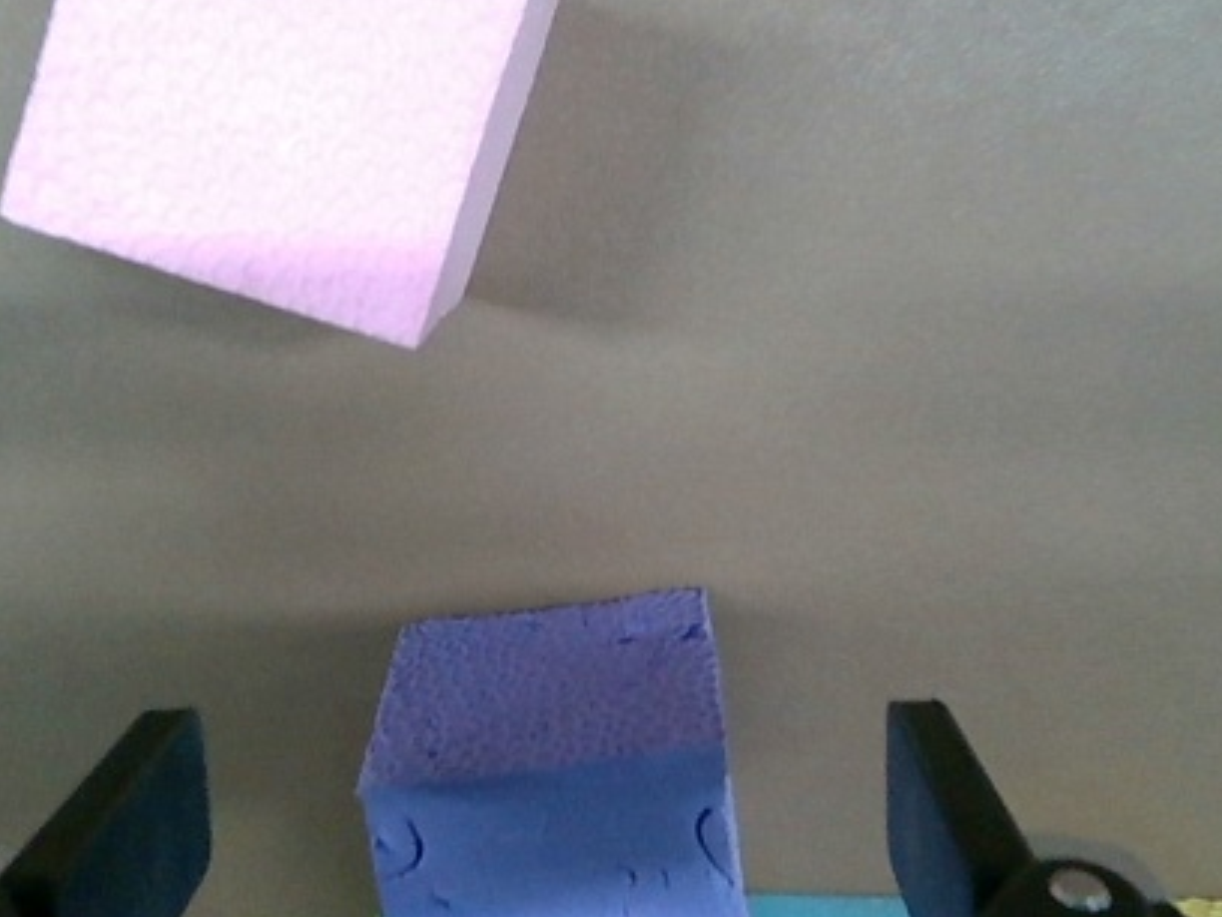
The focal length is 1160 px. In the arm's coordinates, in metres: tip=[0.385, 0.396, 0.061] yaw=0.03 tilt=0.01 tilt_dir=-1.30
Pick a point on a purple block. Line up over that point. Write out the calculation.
Purple block: pixel (543, 777)
Where the gripper would land: (567, 562)
Gap right in the picture ≈ -0.001 m
Gap up in the picture ≈ -0.010 m
Picture right, in the arm's axes = (cos(yaw), sin(yaw)) = (cos(0.03), sin(0.03)) = (1.000, 0.030)
Picture up, in the arm's axes = (-sin(yaw), cos(yaw)) = (-0.030, 1.000)
Move = gap right × picture right + gap up × picture up = -0.001 × (1.000, 0.030) + (-0.010) × (-0.030, 1.000) = (-0.001, -0.010) m
Target = tip + move = (0.385, 0.396) + (-0.001, -0.010) = (0.384, 0.386) m
Length of the move = √((-0.001)² + (-0.010)²) = 0.010 m
Lined up already (within 0.02 m)? 0.010 < 0.02, so yes
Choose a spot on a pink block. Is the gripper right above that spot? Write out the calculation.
Pink block: pixel (292, 58)
Where the gripper would land: (567, 562)
Gap right in the picture ≈ -0.032 m
Gap up in the picture ≈ 0.093 m
Picture right, in the arm's axes = (cos(yaw), sin(yaw)) = (cos(0.03), sin(0.03)) = (1.000, 0.030)
Picture up, in the arm's axes = (-sin(yaw), cos(yaw)) = (-0.030, 1.000)
Move = gap right × picture right + gap up × picture up = -0.032 × (1.000, 0.030) + 0.093 × (-0.030, 1.000) = (-0.035, 0.092) m
Target = tip + move = (0.385, 0.396) + (-0.035, 0.092) = (0.350, 0.488) m
Length of the move = √((-0.035)² + 0.092²) = 0.098 m
Lined up (within 0.02 m)? 0.098 ≥ 0.02, so no
